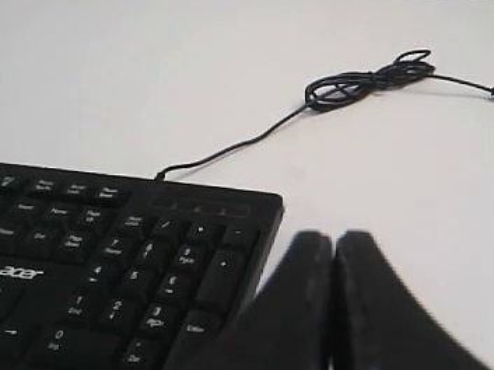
Q: Is the keyboard at x=60, y=269 right of the gripper or left of it?
A: left
Q: How far to go forward till I'm level with the keyboard at x=60, y=269, in centimeters? Roughly is fine. Don't use digits.
A: seventeen centimetres
